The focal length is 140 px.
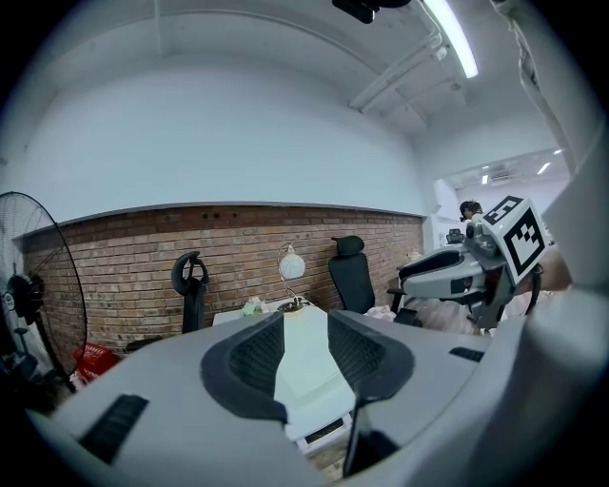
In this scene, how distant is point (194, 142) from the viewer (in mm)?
632

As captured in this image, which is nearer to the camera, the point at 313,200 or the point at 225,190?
the point at 225,190

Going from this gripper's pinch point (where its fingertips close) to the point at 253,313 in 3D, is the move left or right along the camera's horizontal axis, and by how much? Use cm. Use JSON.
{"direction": "left", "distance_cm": 29.5}

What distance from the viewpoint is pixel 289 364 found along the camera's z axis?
0.384 m

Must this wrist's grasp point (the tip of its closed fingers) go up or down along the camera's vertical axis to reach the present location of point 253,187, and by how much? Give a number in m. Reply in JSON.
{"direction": "up", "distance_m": 0.386}

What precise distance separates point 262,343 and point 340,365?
61 mm

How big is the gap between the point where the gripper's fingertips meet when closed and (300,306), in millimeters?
734

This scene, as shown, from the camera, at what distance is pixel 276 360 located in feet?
0.307

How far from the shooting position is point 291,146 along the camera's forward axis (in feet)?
3.053

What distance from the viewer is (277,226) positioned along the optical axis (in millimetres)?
1006

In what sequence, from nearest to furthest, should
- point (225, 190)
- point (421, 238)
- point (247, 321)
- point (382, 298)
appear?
1. point (247, 321)
2. point (225, 190)
3. point (382, 298)
4. point (421, 238)

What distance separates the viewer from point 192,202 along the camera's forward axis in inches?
25.57

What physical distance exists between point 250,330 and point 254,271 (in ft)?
2.965

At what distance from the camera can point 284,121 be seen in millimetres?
906

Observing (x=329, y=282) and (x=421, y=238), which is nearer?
(x=329, y=282)

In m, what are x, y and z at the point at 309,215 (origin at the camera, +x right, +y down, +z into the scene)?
(0.034, -0.219, 1.130)

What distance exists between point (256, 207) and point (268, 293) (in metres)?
0.600

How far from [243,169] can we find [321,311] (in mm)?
949

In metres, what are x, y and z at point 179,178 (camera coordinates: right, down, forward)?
(-0.704, -0.361, 0.607)

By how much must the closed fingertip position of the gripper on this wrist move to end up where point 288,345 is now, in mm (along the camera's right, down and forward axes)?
(-72, 347, 374)

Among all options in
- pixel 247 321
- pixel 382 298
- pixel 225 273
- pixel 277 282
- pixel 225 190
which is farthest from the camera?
pixel 382 298

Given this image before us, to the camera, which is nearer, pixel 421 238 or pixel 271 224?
pixel 271 224

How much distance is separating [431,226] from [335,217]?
7.113ft

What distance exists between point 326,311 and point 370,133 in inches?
80.45

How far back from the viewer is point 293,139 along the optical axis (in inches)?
36.95

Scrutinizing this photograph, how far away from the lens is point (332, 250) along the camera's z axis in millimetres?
1221

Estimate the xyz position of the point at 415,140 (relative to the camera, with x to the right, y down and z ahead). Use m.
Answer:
(2.150, -2.010, 2.031)
